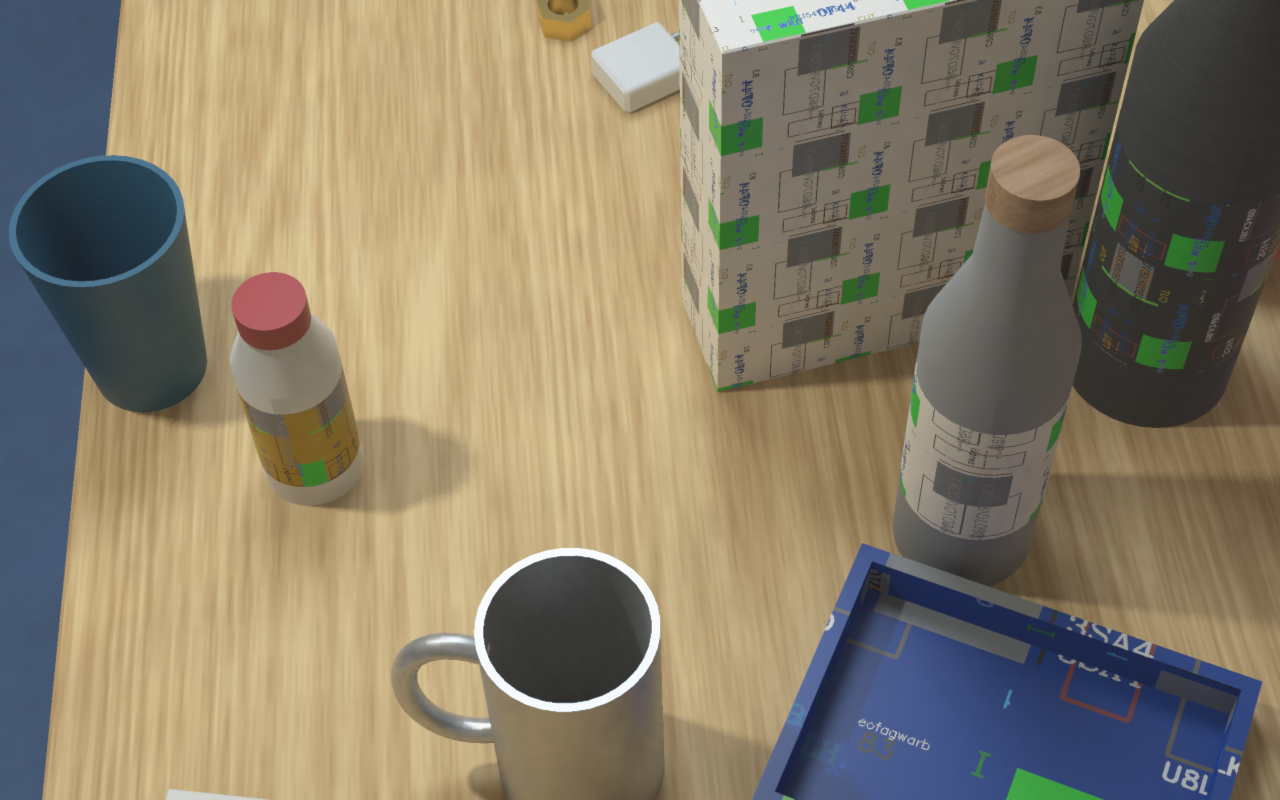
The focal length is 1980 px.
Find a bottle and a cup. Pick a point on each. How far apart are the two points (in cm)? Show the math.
Bottle: at (993, 376), depth ≈ 72.7 cm
Cup: at (129, 311), depth ≈ 83.9 cm
Difference in the image plane ≈ 34.7 cm
Depth difference = 83.9 − 72.7 = 11.2 cm
Straight-line distance = √(difference in the image plane² + depth difference²) = √(34.7² + 11.2²) = 36.5 cm
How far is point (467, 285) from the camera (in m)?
0.948
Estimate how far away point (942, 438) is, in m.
0.766
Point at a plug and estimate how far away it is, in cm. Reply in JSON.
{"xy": [639, 66], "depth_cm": 100.7}
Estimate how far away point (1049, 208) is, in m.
0.669
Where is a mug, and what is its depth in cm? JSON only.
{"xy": [558, 656], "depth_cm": 78.5}
